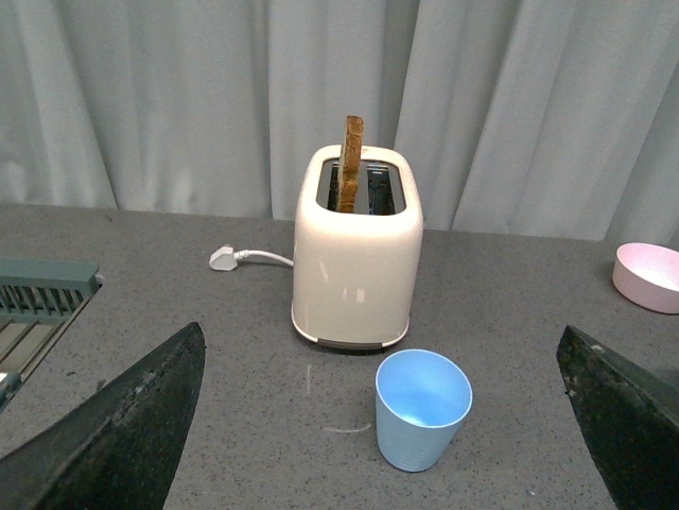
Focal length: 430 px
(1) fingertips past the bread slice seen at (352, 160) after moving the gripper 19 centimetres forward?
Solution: No
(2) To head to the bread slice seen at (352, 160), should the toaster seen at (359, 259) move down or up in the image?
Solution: Up
